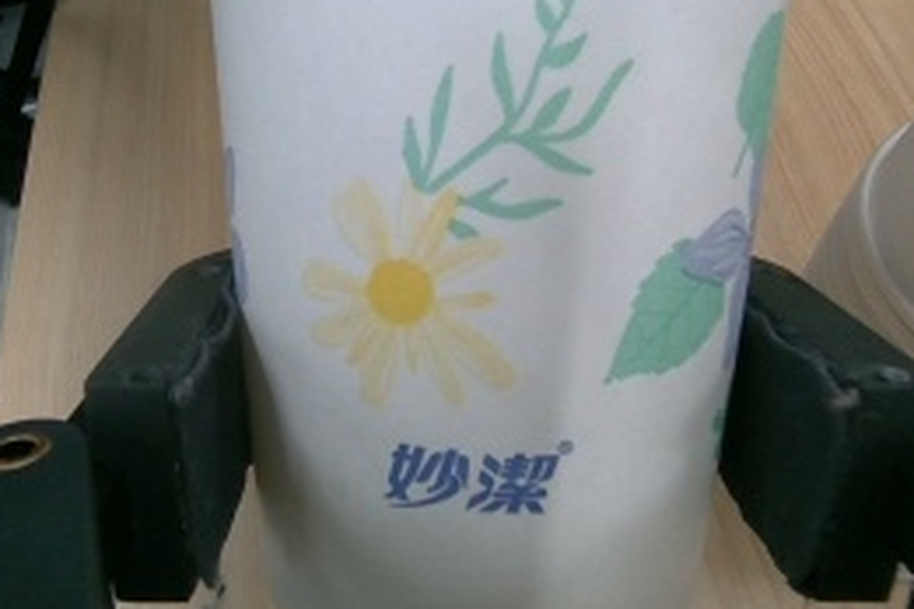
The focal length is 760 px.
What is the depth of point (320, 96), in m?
0.062
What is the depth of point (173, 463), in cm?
6.6
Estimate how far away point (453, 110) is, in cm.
6.0
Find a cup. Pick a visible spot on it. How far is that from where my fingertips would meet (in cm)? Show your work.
Where the fingertips would meet: at (472, 306), depth: about 11.2 cm
Cup: at (495, 225), depth: about 6.2 cm
Forward = object depth - fingertip depth = 6.2 - 11.2 = -5.0 cm
Right of the fingertips: about -0.2 cm
Down from the fingertips: about -0.9 cm
Straight-line distance = sqrt(forward^2 + right^2 + down^2) = sqrt((-5.0)^2 + (-0.2)^2 + (-0.9)^2) = 5.1 cm
